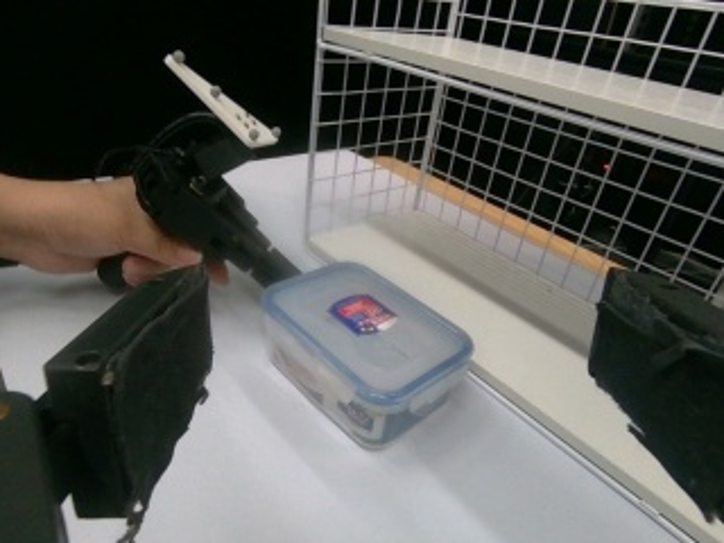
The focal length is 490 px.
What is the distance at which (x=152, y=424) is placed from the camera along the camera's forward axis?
7.1 cm

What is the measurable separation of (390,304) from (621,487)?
17.1 cm

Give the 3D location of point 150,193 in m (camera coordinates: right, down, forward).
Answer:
(-0.133, -0.049, 0.307)

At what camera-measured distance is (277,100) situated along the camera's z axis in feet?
2.886

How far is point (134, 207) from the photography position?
32.3 centimetres

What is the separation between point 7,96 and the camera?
657mm

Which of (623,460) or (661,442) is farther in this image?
(623,460)

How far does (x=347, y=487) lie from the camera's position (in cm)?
26.4

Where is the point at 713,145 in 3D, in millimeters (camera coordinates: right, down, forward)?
(156, -56, 220)

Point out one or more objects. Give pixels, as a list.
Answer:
- white wire rack [596,145]

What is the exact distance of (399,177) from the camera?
0.698 meters

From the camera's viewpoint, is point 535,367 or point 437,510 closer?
point 437,510

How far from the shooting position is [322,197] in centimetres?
59.8

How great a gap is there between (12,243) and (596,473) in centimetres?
39.7

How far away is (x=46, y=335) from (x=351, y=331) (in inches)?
8.36

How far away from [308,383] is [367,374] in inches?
2.10

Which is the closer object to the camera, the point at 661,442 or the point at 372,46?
the point at 661,442

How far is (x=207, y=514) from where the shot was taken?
0.240 m
